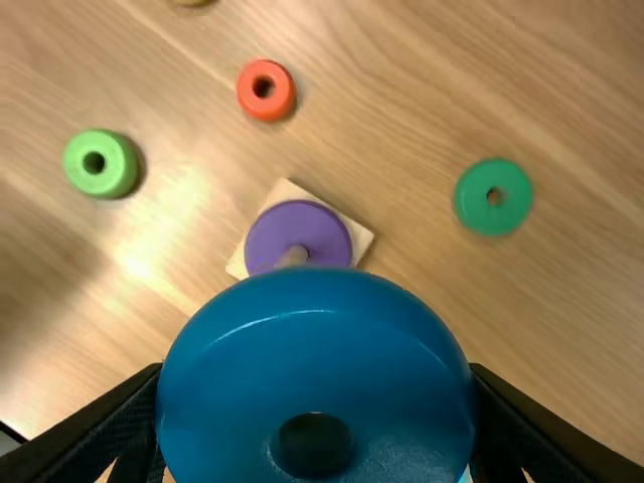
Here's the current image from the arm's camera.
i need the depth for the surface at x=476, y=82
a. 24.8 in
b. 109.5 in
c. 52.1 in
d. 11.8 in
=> d.
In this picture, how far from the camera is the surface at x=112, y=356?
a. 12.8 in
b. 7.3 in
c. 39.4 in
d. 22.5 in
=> a.
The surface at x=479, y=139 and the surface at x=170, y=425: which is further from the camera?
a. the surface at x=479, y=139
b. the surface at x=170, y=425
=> a.
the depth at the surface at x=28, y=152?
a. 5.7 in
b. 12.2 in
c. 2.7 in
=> b.
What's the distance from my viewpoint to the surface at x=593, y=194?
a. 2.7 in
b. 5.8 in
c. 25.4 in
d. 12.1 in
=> d.
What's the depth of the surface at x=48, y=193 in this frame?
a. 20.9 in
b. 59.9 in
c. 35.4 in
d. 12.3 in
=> d.
